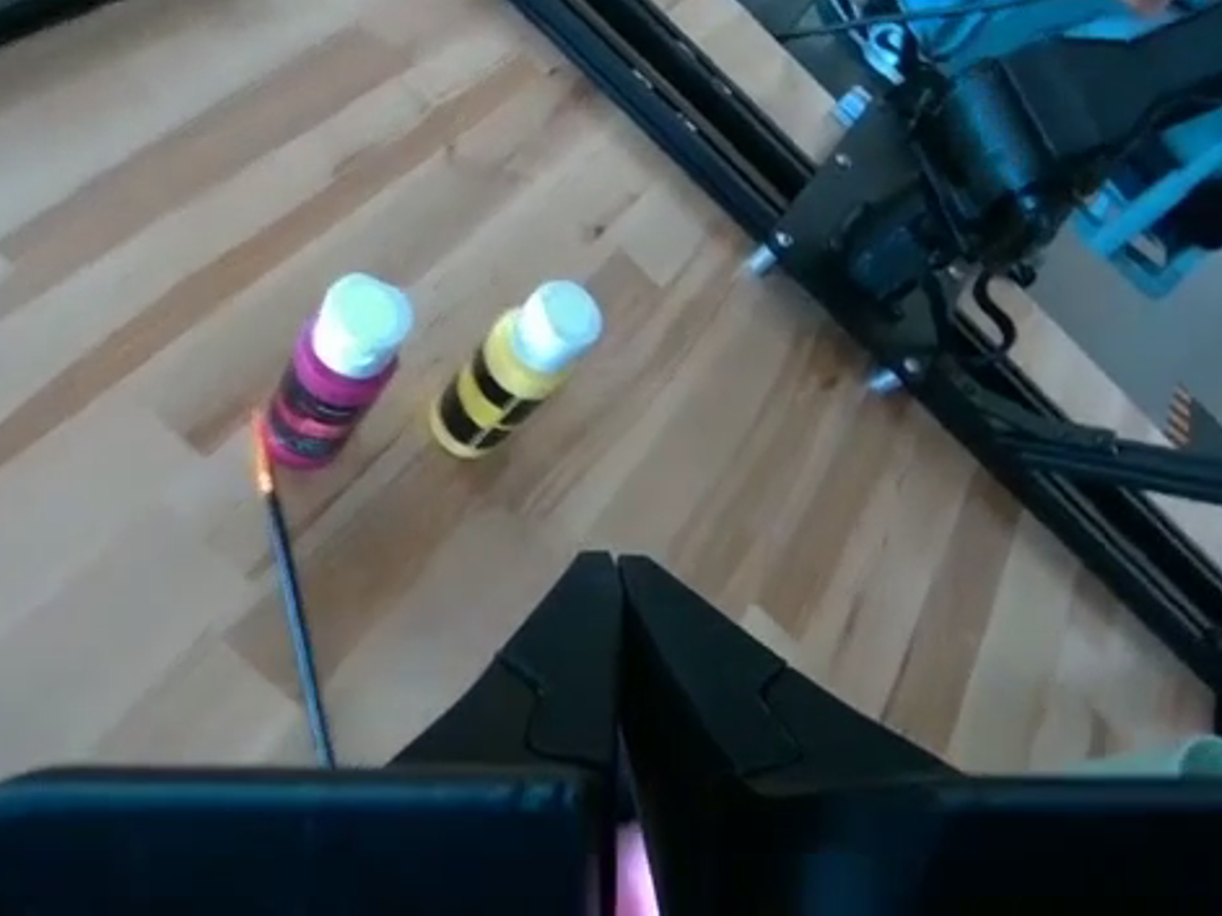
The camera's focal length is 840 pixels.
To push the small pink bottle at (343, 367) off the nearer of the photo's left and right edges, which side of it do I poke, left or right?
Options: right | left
right
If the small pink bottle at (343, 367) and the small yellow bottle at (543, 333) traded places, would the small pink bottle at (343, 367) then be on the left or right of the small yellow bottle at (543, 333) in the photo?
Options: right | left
right
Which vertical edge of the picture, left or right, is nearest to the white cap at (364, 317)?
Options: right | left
left
